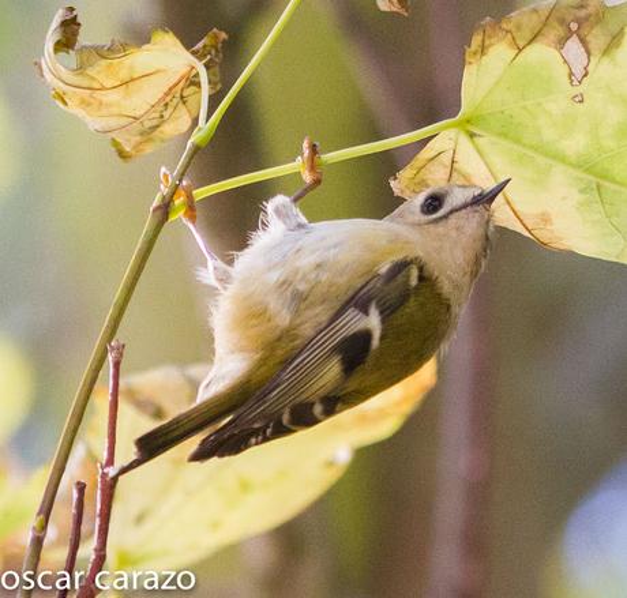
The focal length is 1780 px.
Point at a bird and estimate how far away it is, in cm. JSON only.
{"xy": [327, 315], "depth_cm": 31.1}
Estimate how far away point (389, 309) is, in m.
0.321
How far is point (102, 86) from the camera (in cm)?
26.3
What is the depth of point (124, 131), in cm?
27.0
